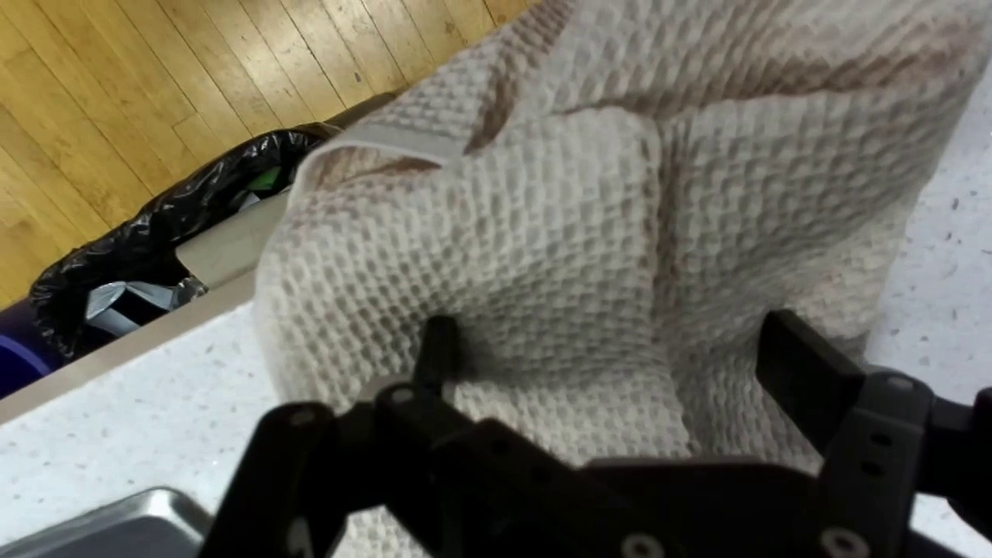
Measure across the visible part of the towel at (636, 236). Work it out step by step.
Actual size: about 15.2 cm
Opposite edges: (273, 236), (902, 236)
Size in pixels = 902 - 273 = 629 px
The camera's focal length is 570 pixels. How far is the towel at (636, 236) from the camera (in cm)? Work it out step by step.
Distance = focal length * actual size / size in pixels = 570 * 15.2 / 629 = 13.8 cm
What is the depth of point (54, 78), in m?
1.007
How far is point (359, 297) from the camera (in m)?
0.134
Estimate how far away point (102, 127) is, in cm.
104.3
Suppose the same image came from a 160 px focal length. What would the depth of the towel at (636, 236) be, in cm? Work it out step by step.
Distance = focal length * actual size / size in pixels = 160 * 15.2 / 629 = 3.9 cm
